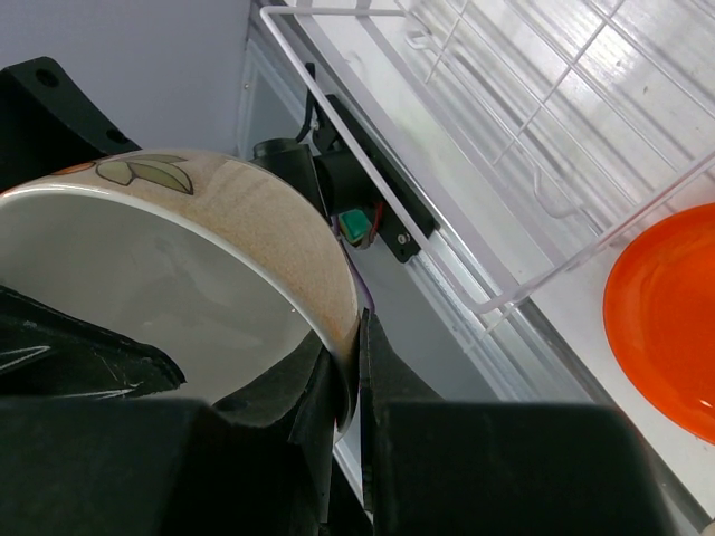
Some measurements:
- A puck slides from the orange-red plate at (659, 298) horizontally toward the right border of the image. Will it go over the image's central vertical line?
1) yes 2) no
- 2)
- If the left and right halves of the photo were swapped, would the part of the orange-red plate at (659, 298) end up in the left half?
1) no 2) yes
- 2)
